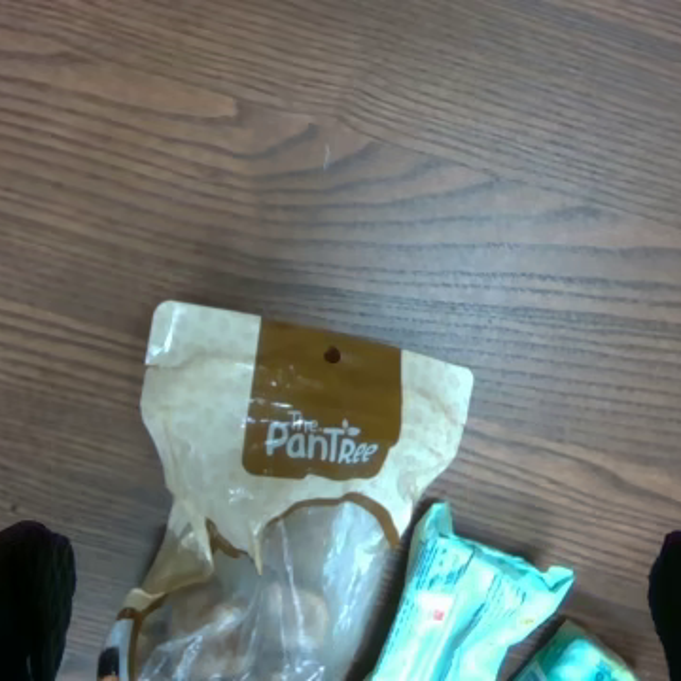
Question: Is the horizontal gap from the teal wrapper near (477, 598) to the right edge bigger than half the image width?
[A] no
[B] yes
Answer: [A] no

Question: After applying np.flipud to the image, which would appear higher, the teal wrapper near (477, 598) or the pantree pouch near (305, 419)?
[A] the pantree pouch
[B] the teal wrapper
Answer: [B] the teal wrapper

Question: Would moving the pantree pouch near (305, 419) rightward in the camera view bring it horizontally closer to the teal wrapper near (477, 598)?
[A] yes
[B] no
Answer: [A] yes

